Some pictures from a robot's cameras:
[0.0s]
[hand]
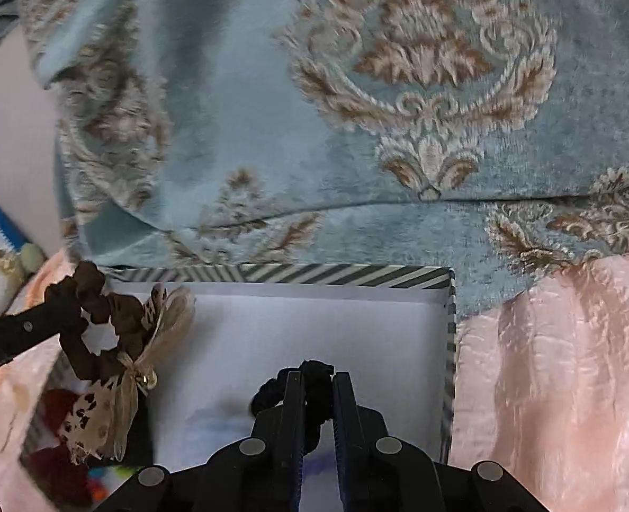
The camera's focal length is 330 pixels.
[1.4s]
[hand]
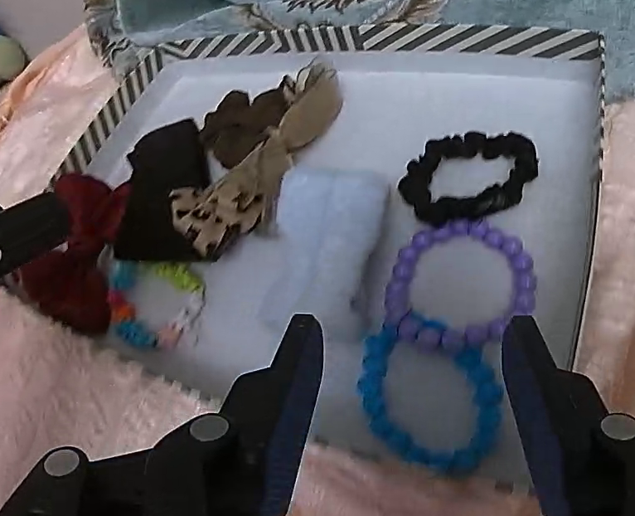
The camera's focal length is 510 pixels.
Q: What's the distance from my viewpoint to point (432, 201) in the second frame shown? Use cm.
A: 23.8cm
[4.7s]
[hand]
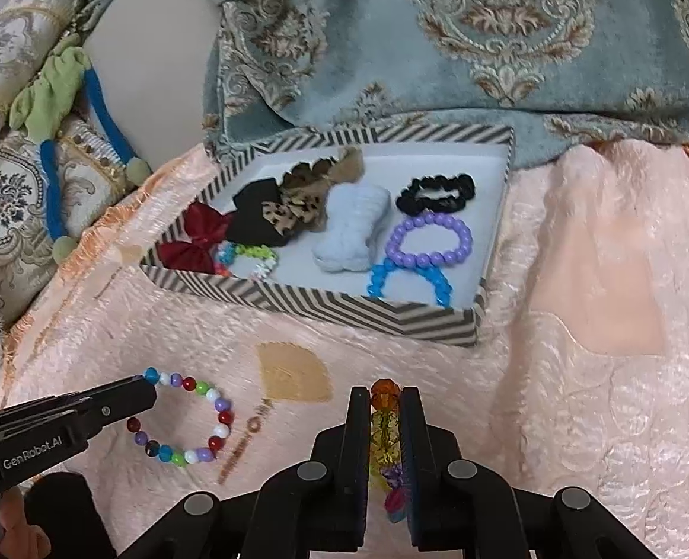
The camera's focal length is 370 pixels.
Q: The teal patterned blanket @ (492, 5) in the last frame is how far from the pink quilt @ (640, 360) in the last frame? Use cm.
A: 39.4cm
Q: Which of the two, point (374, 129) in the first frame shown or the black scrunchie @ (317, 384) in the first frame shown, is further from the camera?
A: point (374, 129) in the first frame shown
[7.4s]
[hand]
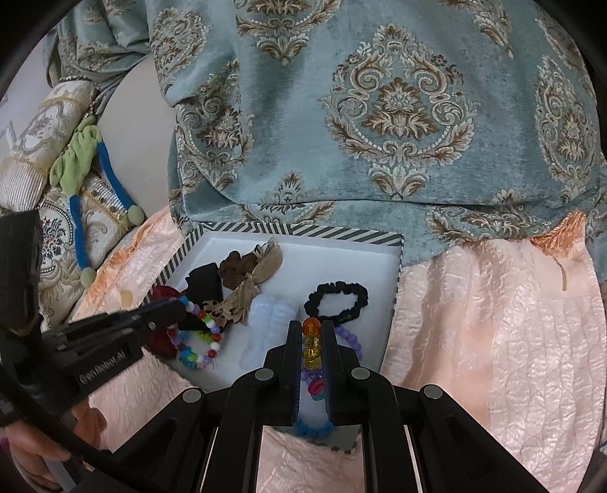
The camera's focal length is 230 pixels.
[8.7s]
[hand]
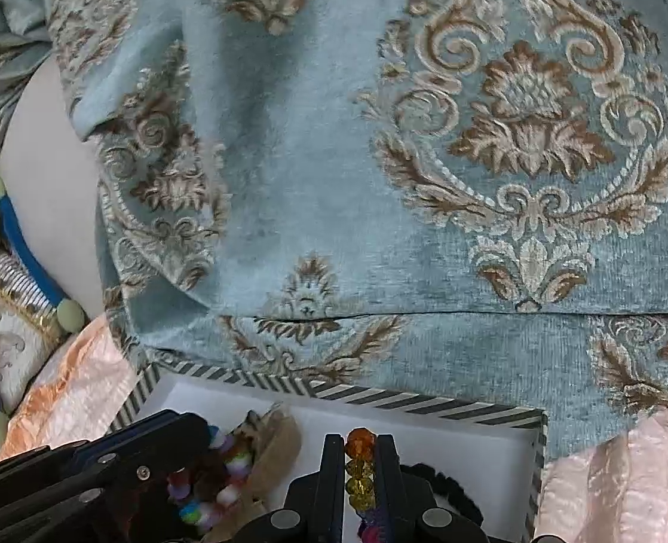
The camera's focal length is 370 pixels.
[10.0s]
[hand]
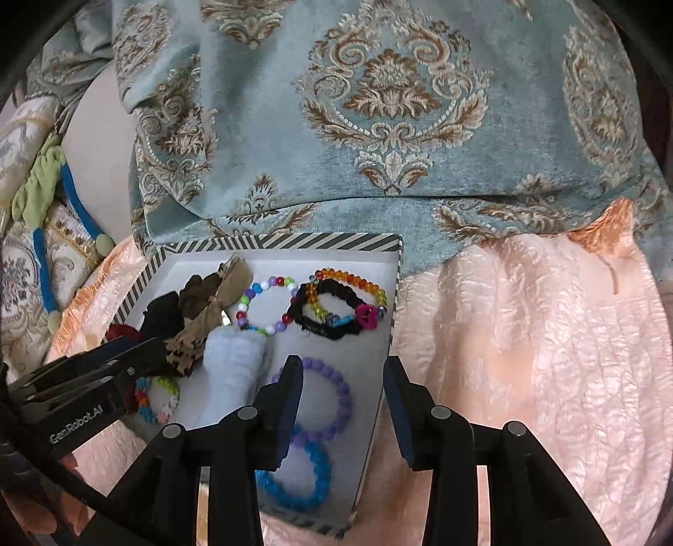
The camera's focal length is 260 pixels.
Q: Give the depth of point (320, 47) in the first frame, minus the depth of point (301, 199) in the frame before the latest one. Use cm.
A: -6.0cm
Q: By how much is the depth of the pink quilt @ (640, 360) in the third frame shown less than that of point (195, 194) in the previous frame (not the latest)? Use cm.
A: 19.6cm
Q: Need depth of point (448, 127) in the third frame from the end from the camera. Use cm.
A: 21.9cm
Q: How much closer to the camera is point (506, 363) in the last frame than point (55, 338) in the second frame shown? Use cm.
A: 13.0cm
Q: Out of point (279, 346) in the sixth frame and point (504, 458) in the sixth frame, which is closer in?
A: point (504, 458) in the sixth frame
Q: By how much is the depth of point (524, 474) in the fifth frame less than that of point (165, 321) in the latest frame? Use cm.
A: 6.6cm
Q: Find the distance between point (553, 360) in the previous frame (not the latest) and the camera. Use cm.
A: 20.1cm
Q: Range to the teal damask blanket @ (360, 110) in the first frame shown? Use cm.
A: 23.1cm
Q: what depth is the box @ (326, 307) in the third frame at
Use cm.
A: 22.9cm
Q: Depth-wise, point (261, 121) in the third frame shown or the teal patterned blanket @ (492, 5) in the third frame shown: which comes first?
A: the teal patterned blanket @ (492, 5) in the third frame shown
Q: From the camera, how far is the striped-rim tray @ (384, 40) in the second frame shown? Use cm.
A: 28.8cm
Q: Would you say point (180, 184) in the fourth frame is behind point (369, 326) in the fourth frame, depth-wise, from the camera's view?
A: yep
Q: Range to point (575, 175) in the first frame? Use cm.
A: 19.1cm
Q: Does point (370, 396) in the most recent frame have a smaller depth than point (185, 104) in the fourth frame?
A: yep
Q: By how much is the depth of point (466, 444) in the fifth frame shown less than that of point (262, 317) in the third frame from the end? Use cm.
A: 3.2cm
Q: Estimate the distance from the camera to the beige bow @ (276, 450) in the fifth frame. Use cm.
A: 21.0cm
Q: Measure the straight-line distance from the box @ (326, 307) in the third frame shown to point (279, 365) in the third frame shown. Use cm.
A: 5.1cm
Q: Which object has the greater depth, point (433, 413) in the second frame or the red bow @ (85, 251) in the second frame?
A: the red bow @ (85, 251) in the second frame
